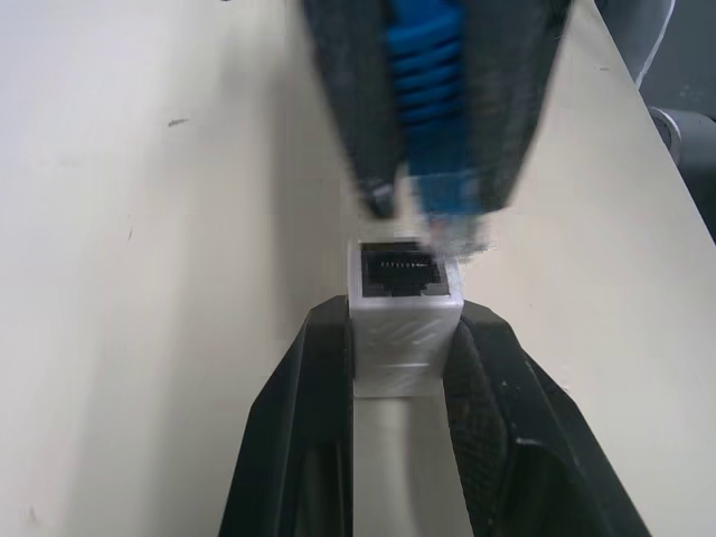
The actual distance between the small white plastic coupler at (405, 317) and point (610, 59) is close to 0.185 metres.
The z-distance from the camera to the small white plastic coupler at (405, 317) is 0.080 metres.
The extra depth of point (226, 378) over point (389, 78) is 0.054 metres.
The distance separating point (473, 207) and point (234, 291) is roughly 0.081 metres.
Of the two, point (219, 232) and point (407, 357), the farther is point (219, 232).
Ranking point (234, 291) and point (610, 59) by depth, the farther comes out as point (610, 59).
